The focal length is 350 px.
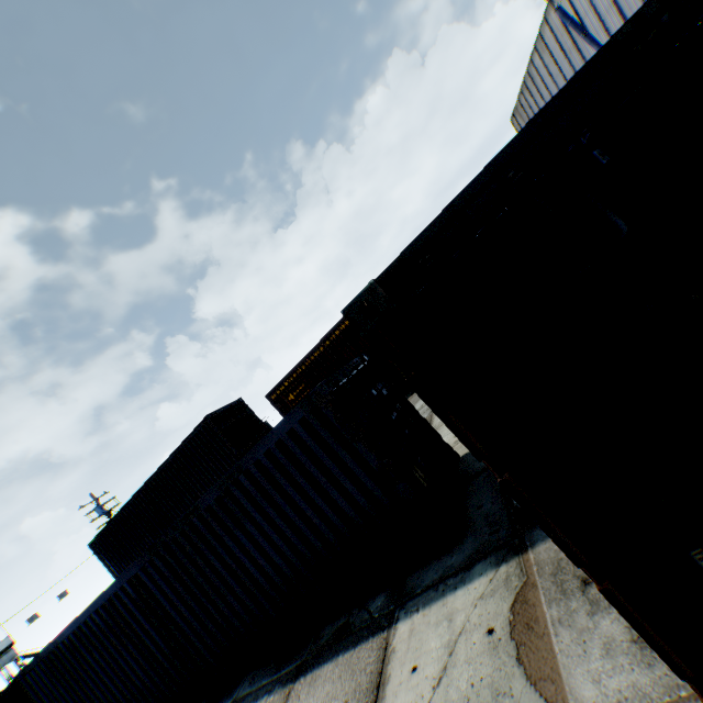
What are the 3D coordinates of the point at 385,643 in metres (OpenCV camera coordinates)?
(0.42, 3.68, 4.43)

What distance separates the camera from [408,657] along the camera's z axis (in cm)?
395

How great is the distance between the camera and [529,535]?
4.08 m

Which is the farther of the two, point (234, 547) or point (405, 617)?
point (234, 547)

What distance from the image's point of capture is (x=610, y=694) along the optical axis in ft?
7.70

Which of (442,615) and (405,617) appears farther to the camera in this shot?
(405,617)

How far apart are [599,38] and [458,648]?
27.5 meters

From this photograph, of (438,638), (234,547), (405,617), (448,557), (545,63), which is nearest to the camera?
(438,638)

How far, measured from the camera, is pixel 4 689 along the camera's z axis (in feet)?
35.6

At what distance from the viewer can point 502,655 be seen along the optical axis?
3.14 metres

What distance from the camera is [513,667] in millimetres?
2977

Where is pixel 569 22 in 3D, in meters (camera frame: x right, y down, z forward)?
(8.08, -12.19, 13.02)

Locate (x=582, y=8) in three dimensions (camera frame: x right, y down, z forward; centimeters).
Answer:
(1223, -1816, 1859)

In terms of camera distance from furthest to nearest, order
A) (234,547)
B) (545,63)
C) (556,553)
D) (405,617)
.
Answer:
(545,63) → (234,547) → (405,617) → (556,553)

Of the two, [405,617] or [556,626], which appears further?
[405,617]

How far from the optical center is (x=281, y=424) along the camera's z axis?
219 inches

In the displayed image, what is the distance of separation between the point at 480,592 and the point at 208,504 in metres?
4.65

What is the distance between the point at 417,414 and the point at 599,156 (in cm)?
636

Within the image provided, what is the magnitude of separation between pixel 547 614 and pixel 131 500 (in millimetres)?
20555

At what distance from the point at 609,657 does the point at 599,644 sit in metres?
0.12

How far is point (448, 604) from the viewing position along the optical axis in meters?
4.15

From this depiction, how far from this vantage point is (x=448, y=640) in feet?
12.2

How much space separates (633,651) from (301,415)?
13.8 ft
